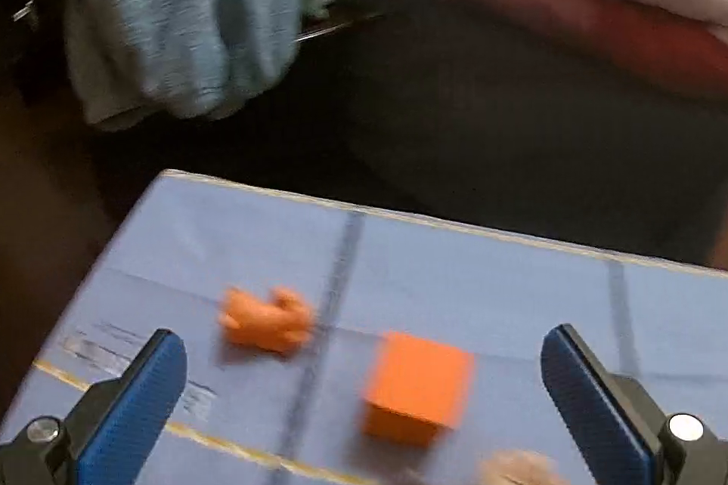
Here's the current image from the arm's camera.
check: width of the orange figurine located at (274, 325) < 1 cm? No.
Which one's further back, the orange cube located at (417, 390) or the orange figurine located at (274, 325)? orange figurine
